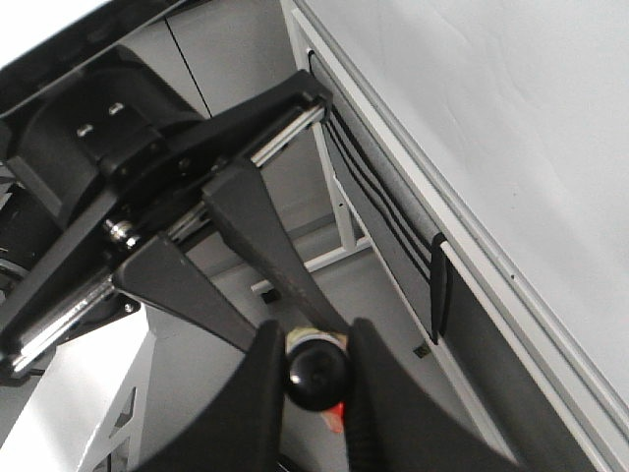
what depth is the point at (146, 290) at 6.2 inches.
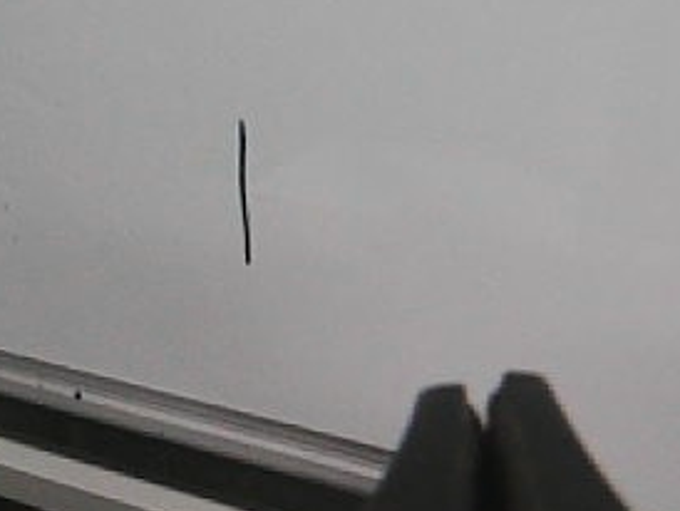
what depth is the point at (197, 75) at 15.6 inches.
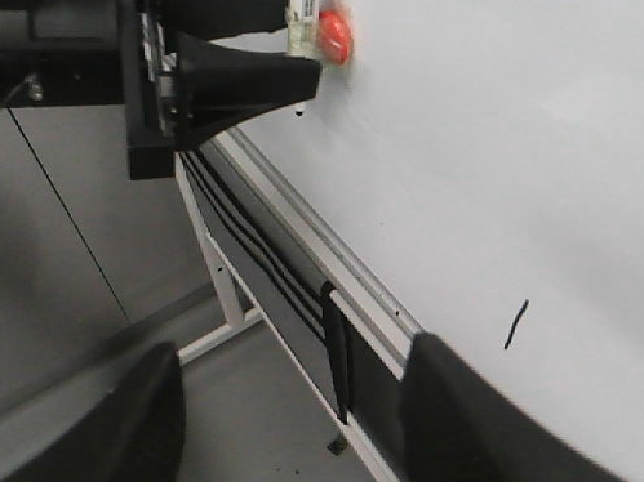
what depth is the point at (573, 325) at 11.3 inches.
